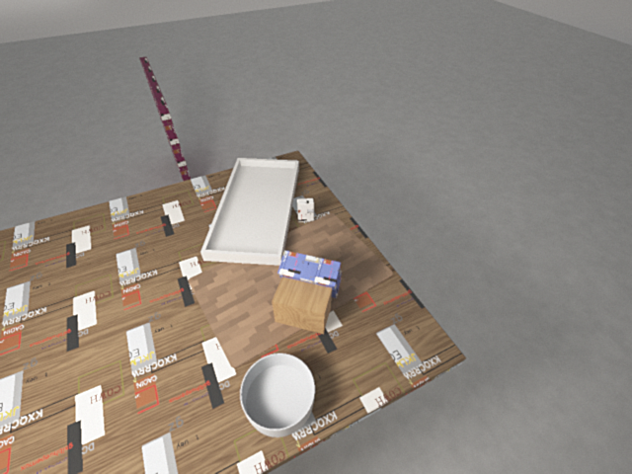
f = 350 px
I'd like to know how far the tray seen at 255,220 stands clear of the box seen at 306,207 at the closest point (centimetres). 1.9 centimetres
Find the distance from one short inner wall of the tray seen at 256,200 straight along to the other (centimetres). 33.5 centimetres
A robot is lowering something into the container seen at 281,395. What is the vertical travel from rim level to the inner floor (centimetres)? 4.1 centimetres
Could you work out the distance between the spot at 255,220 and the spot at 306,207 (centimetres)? 13.0 centimetres
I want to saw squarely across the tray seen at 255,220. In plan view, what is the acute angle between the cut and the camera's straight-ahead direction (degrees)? 86°
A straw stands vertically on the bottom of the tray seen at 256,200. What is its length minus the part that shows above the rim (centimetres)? 2.1 centimetres
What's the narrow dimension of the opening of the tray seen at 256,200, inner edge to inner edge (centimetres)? 15.8 centimetres
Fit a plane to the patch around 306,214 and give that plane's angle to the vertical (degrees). 0°
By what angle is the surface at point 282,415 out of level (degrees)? 0°
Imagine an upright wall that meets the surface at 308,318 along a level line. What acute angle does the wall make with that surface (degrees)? 0°
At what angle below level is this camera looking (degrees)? 47°
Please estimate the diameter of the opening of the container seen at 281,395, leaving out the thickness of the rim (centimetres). 11.1 centimetres
